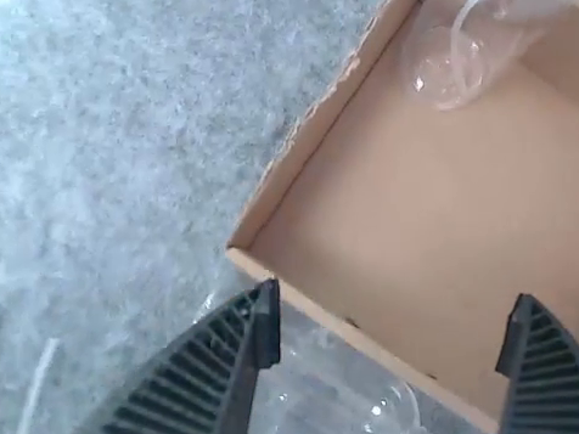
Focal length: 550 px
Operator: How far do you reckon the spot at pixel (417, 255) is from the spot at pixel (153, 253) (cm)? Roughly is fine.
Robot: roughly 11 centimetres
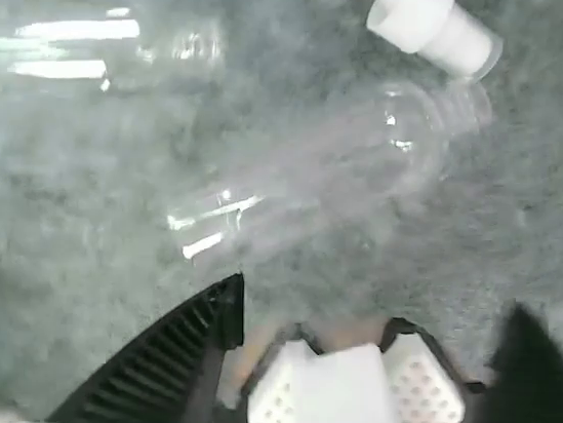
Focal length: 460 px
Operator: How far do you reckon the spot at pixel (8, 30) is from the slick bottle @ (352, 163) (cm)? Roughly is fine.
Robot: roughly 13 centimetres
